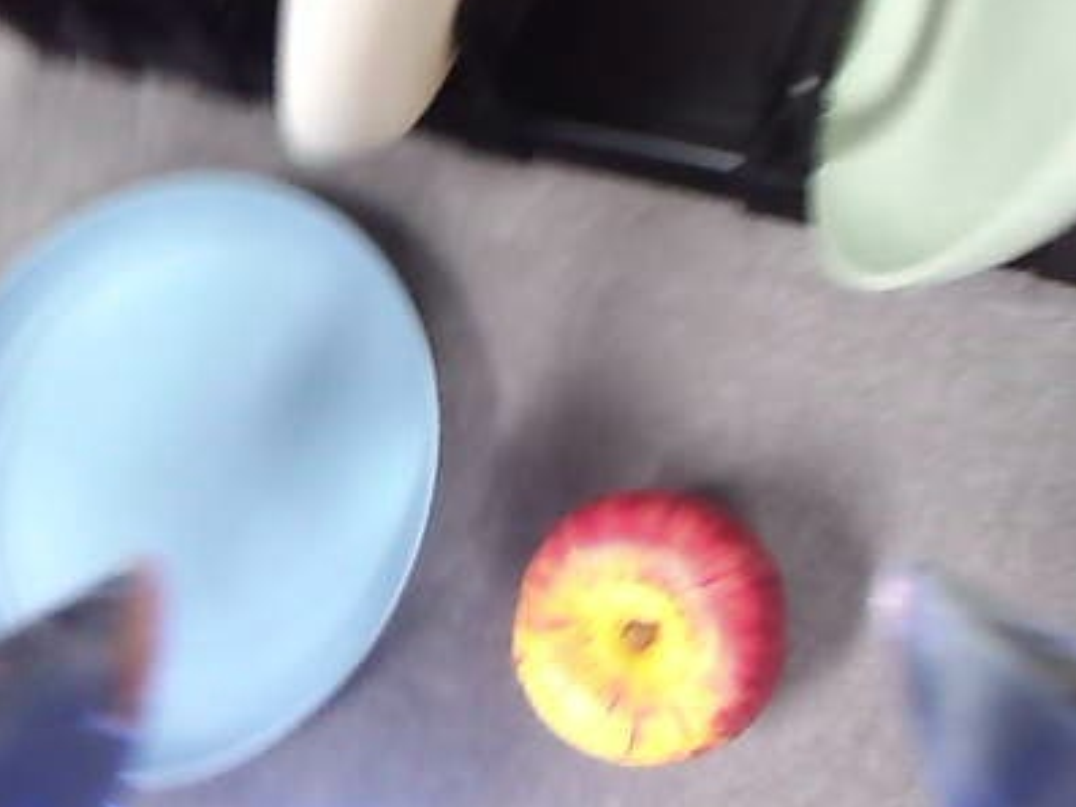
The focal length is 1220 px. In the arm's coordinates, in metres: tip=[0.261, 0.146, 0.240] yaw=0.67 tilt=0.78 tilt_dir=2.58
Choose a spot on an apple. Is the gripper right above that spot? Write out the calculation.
Apple: at (653, 629)
Spot straight below the gripper: (781, 726)
Offset right in the image ≈ -0.024 m
Offset up in the image ≈ 0.020 m
Image right, in the arm's axes = (cos(yaw), sin(yaw)) = (cos(0.67), sin(0.67)) = (0.784, 0.621)
Image up, in the arm's axes = (-sin(yaw), cos(yaw)) = (-0.621, 0.784)
Move = offset right * image right + offset up * image up = -0.024 * (0.784, 0.621) + 0.020 * (-0.621, 0.784) = (-0.031, 0.001) m
Goal = tip + move = (0.261, 0.146) + (-0.031, 0.001) = (0.230, 0.147) m
Length of the move = sqrt((-0.031)^2 + 0.001^2) = 0.031 m
Lined up (within 0.02 m)? 0.031 >= 0.02, so no
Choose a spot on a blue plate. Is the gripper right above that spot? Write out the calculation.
Blue plate: at (194, 387)
Spot straight below the gripper: (781, 726)
Offset right in the image ≈ -0.194 m
Offset up in the image ≈ 0.114 m
Image right, in the arm's axes = (cos(yaw), sin(yaw)) = (cos(0.67), sin(0.67)) = (0.784, 0.621)
Image up, in the arm's axes = (-sin(yaw), cos(yaw)) = (-0.621, 0.784)
Move = offset right * image right + offset up * image up = -0.194 * (0.784, 0.621) + 0.114 * (-0.621, 0.784) = (-0.223, -0.031) m
Goal = tip + move = (0.261, 0.146) + (-0.223, -0.031) = (0.038, 0.115) m
Length of the move = sqrt((-0.223)^2 + (-0.031)^2) = 0.225 m
Lined up (within 0.02 m)? 0.225 >= 0.02, so no
